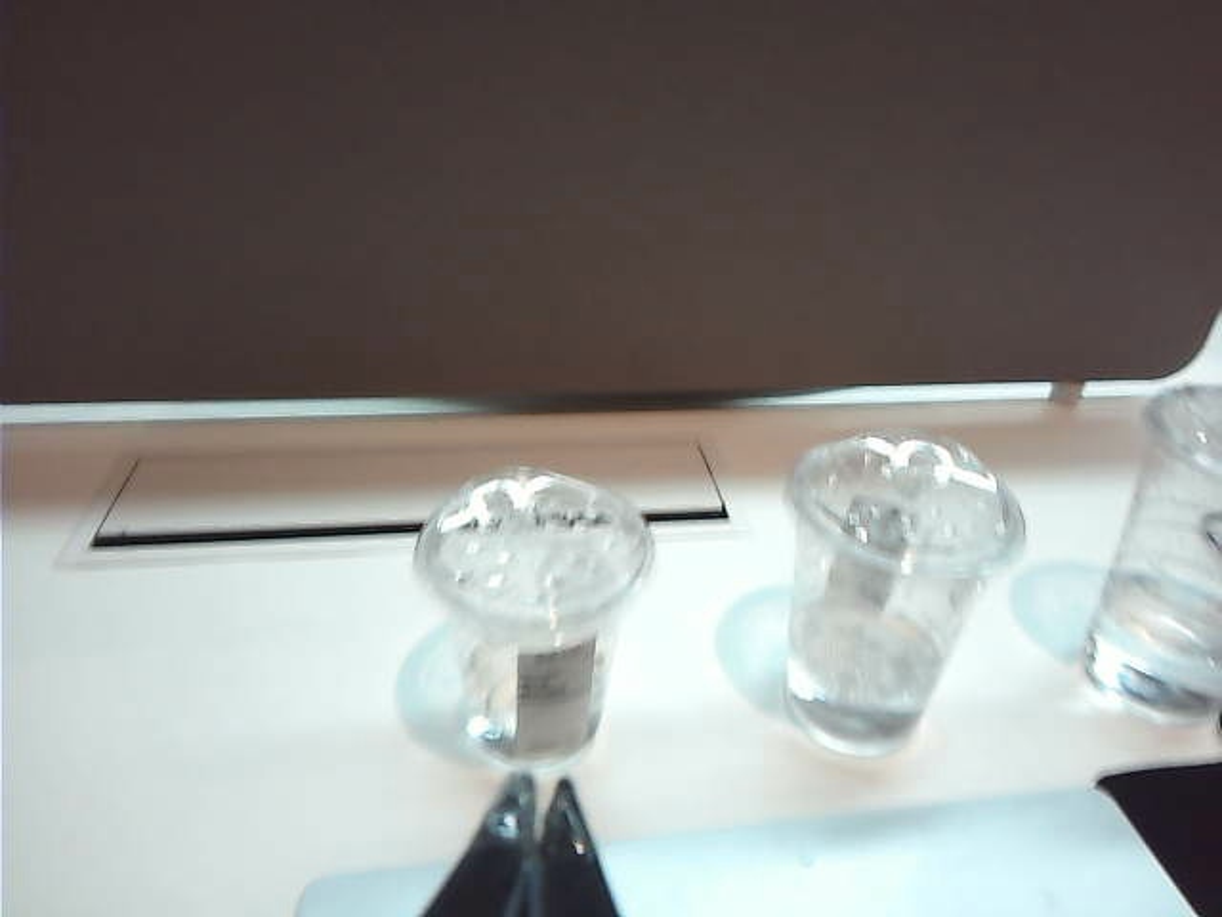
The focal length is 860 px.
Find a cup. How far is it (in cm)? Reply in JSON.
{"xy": [537, 612], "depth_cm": 32.4}
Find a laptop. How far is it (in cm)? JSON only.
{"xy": [764, 866], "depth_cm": 33.3}
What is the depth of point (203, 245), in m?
0.543
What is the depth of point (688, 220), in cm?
58.0
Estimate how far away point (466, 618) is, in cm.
32.8
